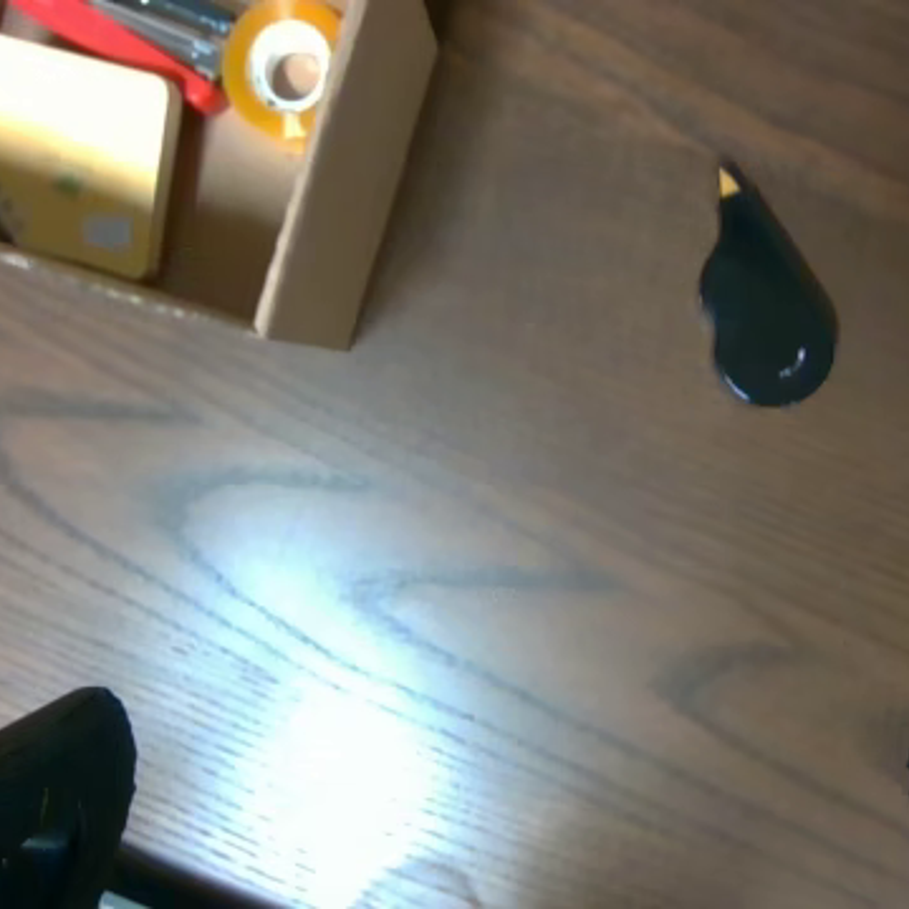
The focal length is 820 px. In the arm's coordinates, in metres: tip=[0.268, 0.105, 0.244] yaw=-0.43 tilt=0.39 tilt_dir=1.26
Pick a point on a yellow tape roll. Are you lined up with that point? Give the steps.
Yellow tape roll: pixel (296, 71)
Spot straight below the gripper: (544, 508)
Error right in the image ~ -0.102 m
Error up in the image ~ 0.179 m
Image right, in the arm's axes = (cos(yaw), sin(yaw)) = (cos(-0.43), sin(-0.43)) = (0.909, -0.417)
Image up, in the arm's axes = (-sin(yaw), cos(yaw)) = (0.417, 0.909)
Move = error right * image right + error up * image up = -0.102 * (0.909, -0.417) + 0.179 * (0.417, 0.909) = (-0.018, 0.205) m
New position = tip + move = (0.268, 0.105) + (-0.018, 0.205) = (0.250, 0.310) m
Length of the move = sqrt((-0.018)**2 + 0.205**2) = 0.206 m
Lined up (within 0.02 m)? 0.206 >= 0.02, so no
